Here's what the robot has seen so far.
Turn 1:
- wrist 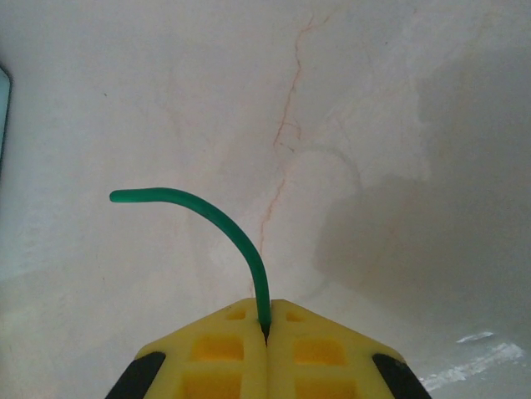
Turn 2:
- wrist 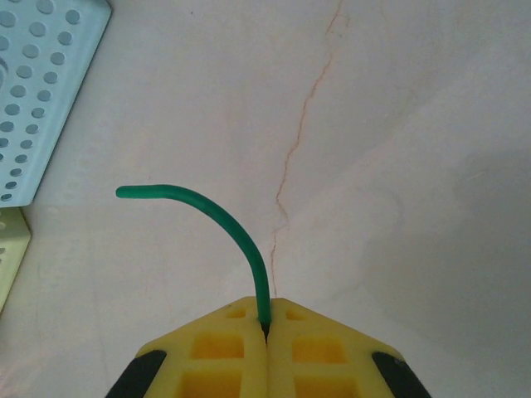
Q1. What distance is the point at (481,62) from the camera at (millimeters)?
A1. 103 millimeters

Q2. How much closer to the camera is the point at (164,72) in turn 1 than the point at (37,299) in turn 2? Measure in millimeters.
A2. 176 millimeters

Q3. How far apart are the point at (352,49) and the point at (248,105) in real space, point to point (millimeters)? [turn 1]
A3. 36 millimeters

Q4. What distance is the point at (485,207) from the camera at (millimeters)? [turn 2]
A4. 103 millimeters

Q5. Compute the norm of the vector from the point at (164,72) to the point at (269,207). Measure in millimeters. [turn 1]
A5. 63 millimeters

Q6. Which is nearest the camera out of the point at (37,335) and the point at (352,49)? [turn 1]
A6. the point at (352,49)

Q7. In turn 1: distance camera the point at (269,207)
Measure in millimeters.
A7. 110 millimeters

